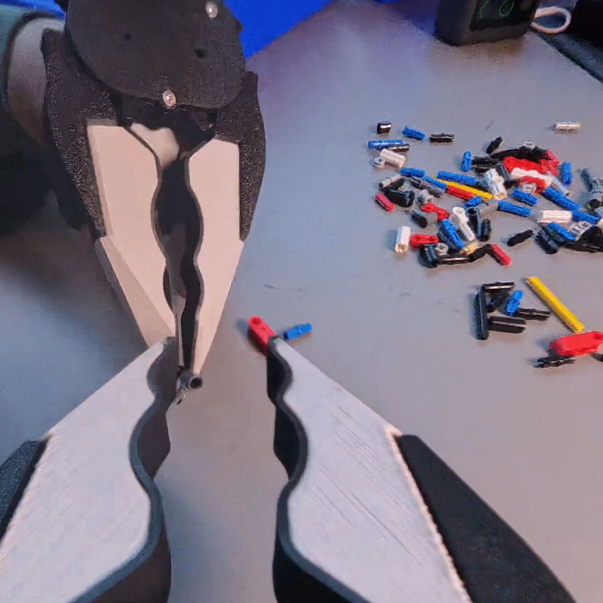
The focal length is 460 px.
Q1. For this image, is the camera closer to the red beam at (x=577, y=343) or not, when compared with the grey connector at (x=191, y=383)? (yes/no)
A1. no

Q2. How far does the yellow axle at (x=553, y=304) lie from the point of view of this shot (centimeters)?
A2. Around 27.3 centimeters.

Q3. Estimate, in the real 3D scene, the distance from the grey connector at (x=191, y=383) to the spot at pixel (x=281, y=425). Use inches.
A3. Looks like 4.3 inches.

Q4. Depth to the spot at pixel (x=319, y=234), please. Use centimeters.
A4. Roughly 30.4 centimeters from the viewpoint.

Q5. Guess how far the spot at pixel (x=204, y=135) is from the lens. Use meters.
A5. Depth: 0.211 meters.

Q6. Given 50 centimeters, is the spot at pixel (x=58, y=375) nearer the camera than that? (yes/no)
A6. yes

